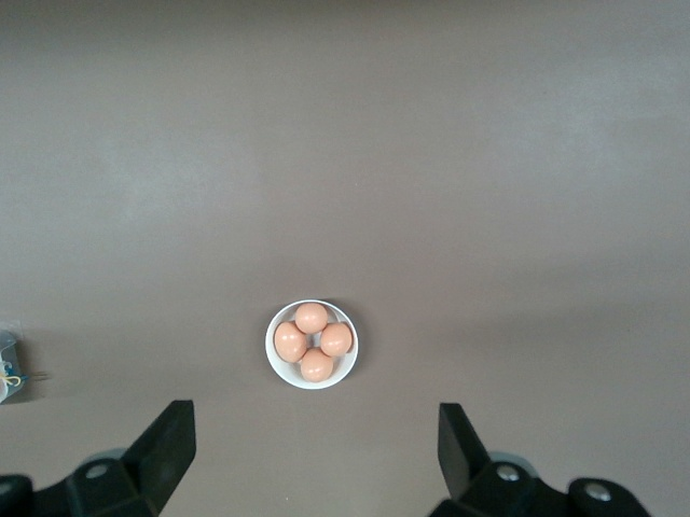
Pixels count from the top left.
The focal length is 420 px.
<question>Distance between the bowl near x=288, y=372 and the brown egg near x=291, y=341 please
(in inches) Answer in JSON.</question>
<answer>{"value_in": 1.8}</answer>
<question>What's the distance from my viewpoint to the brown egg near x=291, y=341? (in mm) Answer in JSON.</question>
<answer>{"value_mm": 532}</answer>
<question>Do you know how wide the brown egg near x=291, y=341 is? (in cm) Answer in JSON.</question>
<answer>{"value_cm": 4.7}</answer>
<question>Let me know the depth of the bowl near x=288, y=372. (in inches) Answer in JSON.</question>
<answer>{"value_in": 21.5}</answer>
